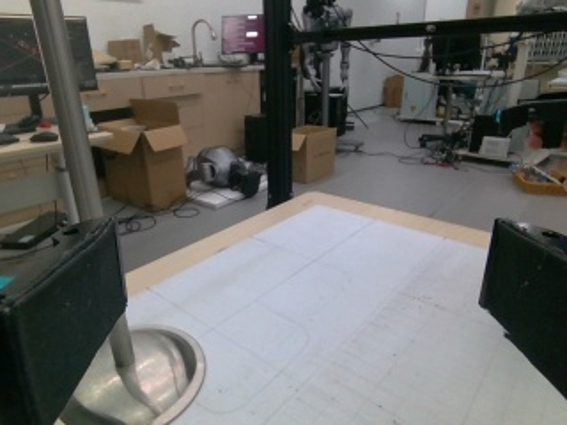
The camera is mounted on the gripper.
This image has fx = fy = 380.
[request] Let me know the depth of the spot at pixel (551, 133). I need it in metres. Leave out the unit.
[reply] 0.408
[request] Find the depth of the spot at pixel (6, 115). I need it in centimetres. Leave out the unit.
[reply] 202.6
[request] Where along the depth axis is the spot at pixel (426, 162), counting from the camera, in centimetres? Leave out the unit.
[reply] 375.8
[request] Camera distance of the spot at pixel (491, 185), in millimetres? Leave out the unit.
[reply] 3116
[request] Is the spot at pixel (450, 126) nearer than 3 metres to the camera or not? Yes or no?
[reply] No
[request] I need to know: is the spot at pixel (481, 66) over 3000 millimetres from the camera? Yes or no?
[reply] Yes
